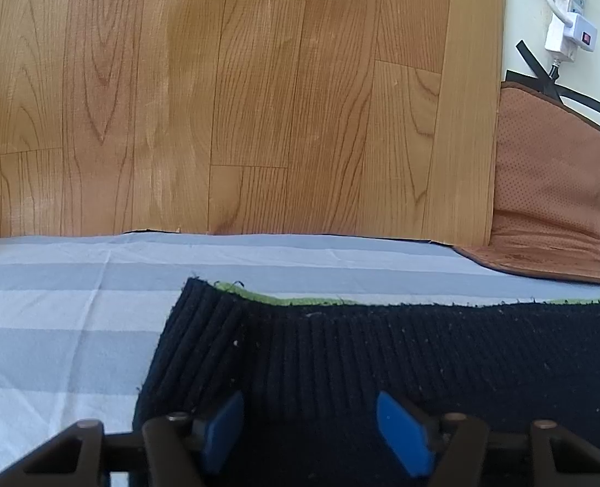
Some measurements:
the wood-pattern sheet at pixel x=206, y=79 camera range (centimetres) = 43.2
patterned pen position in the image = Patterned pen not found
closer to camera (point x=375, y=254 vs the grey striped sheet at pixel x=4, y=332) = grey striped sheet at pixel x=4, y=332
